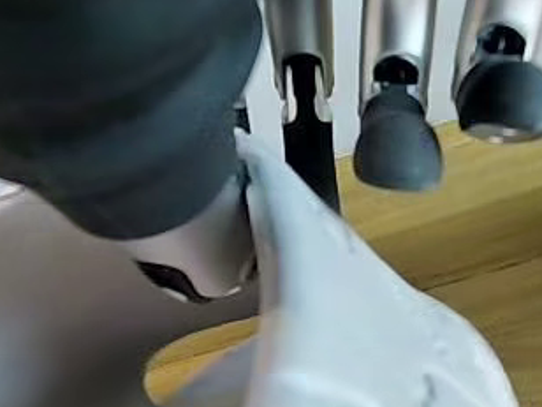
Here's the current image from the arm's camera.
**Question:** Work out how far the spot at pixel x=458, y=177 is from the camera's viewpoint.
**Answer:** Its depth is about 247 millimetres.

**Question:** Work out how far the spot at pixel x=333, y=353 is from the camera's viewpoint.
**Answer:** Its depth is about 66 millimetres.

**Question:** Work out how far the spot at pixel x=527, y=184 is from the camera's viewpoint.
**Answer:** Its depth is about 244 millimetres.

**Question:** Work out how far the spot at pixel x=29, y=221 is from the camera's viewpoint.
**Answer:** Its depth is about 103 millimetres.

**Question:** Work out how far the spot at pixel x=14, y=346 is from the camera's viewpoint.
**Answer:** Its depth is about 115 millimetres.

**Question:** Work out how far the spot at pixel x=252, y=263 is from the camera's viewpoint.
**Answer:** Its depth is about 90 millimetres.

